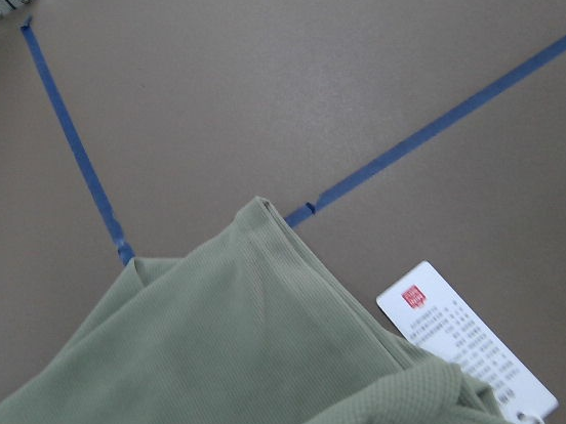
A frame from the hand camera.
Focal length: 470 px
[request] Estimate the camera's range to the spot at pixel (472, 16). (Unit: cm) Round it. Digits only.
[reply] 36
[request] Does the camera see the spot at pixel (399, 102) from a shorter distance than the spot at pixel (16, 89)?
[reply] yes
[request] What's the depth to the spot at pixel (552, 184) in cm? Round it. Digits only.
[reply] 29
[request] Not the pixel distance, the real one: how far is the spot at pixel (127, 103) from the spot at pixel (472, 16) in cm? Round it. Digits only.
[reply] 29
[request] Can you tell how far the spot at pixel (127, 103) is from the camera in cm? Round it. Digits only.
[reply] 41
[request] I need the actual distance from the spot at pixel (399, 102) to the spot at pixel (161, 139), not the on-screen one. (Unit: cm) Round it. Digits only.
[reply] 19
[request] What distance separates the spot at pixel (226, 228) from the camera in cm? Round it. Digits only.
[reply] 33
